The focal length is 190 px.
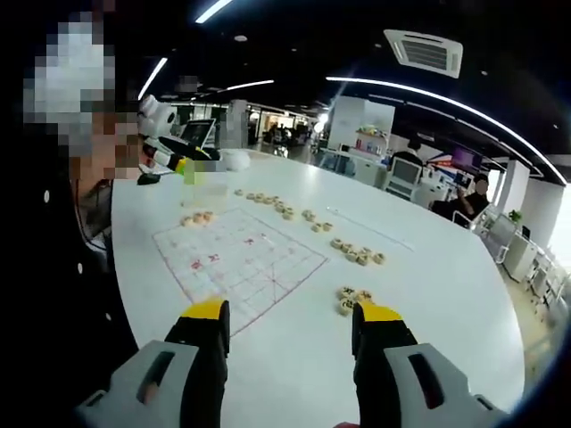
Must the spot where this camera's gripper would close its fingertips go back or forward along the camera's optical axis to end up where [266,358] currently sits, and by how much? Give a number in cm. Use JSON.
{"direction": "forward", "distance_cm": 3.8}

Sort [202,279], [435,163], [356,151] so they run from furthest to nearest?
[435,163], [356,151], [202,279]

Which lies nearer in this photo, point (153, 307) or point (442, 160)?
point (153, 307)

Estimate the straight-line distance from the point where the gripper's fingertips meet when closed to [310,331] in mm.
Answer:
125

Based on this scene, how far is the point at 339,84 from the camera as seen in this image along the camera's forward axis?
4.00 meters

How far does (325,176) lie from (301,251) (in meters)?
0.74

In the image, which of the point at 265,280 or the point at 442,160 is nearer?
the point at 265,280

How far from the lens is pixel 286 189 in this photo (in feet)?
2.34

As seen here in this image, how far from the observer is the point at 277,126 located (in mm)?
4997

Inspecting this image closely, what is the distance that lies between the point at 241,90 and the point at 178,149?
5813 millimetres

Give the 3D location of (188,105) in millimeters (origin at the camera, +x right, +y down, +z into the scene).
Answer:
(-3249, -3463, 4566)

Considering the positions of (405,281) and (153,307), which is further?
(405,281)

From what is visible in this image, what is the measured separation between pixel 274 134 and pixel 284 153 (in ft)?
2.41

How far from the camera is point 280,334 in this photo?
19.8cm

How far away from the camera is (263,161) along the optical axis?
115.2 cm

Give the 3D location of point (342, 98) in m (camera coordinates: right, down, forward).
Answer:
(1.377, -3.166, 4.278)

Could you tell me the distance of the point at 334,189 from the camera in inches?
32.33

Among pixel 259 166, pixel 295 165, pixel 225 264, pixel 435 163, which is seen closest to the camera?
pixel 225 264

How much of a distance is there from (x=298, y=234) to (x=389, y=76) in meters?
4.03

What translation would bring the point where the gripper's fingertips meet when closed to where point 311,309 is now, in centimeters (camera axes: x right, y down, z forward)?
(1.8, 7.9, 11.4)

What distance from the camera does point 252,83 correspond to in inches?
168.80

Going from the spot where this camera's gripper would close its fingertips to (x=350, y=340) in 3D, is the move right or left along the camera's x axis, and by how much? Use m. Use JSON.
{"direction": "right", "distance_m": 0.065}

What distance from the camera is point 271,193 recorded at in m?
0.64

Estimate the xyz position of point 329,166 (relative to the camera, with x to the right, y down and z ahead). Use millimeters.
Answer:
(923, -1178, 4385)

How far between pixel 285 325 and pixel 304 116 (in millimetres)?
5556

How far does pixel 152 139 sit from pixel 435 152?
6.11 meters

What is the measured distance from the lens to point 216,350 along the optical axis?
60 mm
